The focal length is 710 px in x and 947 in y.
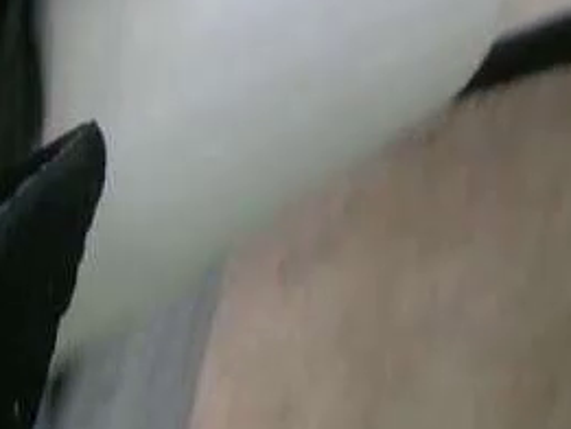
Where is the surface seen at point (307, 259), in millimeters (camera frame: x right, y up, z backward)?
(26, -40, -892)

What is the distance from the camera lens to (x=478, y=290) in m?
0.695

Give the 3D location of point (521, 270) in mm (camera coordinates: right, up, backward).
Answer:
(224, -39, -668)

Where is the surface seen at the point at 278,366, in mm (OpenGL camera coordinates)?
(-8, -133, -857)

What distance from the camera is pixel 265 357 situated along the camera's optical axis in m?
0.883

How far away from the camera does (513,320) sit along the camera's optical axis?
65.6 centimetres

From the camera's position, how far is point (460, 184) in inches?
29.80

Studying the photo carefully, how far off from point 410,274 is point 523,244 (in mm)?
134

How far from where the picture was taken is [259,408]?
856 millimetres

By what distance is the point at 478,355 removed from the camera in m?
0.669

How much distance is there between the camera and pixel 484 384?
2.144 ft

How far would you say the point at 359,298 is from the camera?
0.804 metres

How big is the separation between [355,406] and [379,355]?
0.152 feet

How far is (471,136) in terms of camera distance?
2.523 ft
